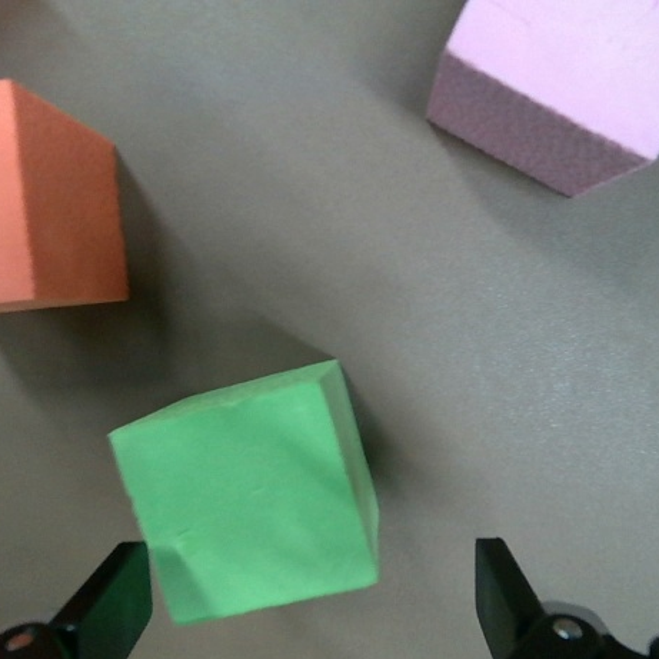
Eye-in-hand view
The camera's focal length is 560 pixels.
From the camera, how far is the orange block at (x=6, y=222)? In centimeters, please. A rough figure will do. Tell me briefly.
Maybe 15 cm.
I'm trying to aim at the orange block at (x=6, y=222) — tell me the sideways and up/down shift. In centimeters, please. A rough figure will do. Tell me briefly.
8 cm left and 9 cm up should do it.
